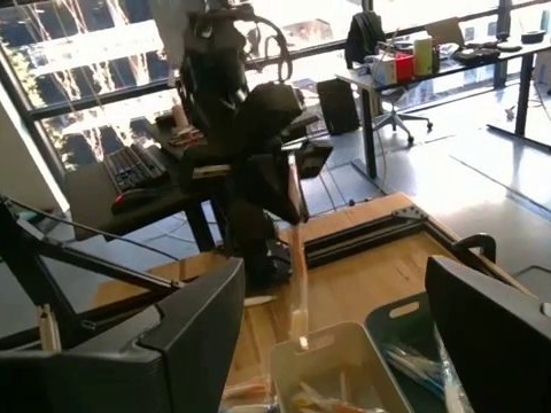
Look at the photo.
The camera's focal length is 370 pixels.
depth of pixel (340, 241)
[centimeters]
Around 81.8 cm.
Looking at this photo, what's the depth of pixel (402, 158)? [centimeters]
Around 306.7 cm.
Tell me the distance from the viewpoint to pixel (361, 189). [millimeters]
Around 2718 mm.
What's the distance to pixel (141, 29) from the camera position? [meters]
Around 3.283 m.
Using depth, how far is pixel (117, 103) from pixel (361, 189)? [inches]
Around 91.7 in.
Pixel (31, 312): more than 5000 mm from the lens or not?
No.
